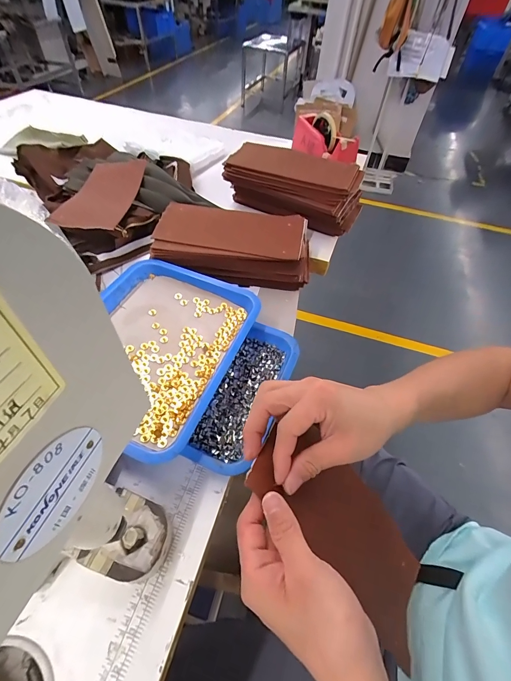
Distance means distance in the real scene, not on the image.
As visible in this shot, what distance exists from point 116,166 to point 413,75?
6.117ft

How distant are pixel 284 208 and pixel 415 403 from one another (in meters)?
0.488

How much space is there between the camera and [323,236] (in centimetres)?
66.4

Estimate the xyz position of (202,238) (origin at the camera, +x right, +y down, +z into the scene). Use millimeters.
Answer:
(-101, -196, 617)

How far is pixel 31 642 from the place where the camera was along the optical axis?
0.947ft

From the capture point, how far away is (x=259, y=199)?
0.666 meters

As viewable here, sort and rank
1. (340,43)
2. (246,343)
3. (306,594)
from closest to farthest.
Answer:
(306,594)
(246,343)
(340,43)

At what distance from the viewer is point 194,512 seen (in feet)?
1.186

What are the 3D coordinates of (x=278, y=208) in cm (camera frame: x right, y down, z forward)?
(4.9, -27.5, 66.7)

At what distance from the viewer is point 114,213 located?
57.5cm

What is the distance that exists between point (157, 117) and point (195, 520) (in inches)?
41.86

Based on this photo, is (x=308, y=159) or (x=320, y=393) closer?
(x=320, y=393)

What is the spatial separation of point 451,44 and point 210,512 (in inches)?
96.57

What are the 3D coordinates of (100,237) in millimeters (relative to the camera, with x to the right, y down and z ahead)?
(-276, -184, 572)

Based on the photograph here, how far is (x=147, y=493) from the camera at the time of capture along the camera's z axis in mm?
367

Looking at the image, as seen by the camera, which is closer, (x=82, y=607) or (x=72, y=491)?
(x=72, y=491)

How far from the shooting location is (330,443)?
0.274 metres

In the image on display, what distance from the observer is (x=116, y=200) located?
0.606m

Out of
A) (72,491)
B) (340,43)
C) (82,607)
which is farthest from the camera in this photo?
(340,43)

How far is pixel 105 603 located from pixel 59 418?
0.296 m

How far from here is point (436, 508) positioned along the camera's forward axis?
1.655ft

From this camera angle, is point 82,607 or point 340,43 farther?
point 340,43

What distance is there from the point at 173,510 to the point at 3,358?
0.325 meters
